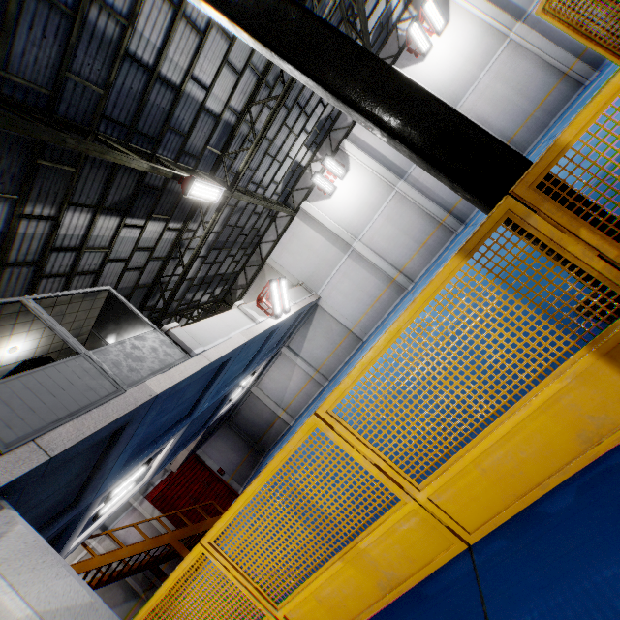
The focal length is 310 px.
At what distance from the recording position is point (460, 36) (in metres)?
14.9

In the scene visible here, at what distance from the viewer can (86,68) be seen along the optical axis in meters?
6.43

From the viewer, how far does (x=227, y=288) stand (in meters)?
20.8

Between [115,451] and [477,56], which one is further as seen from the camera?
[477,56]

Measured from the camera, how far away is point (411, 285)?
17.4 m

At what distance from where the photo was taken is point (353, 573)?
2.68 metres

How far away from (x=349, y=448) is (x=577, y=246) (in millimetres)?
2015

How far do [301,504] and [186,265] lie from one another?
11.7 metres

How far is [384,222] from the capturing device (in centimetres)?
1744

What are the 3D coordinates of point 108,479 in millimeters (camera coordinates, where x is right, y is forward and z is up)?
(-4938, 7578, -4132)

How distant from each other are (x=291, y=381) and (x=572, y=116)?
19.0m

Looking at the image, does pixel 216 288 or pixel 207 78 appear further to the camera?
pixel 216 288

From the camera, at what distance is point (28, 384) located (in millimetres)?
5133

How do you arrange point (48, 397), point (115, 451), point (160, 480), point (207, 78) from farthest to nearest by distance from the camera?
point (160, 480) → point (207, 78) → point (115, 451) → point (48, 397)

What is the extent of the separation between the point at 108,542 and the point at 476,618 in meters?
17.5

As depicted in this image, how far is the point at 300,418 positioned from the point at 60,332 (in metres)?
15.6

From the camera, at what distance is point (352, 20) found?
1263cm

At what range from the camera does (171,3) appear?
6.85 meters

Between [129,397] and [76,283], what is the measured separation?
623 centimetres

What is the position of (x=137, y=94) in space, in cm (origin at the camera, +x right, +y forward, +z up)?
(-425, 761, 529)

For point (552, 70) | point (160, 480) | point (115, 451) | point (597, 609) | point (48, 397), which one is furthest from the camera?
point (160, 480)

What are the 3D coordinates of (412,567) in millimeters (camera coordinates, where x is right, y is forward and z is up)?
(827, 2510, -2082)

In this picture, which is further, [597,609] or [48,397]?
[48,397]
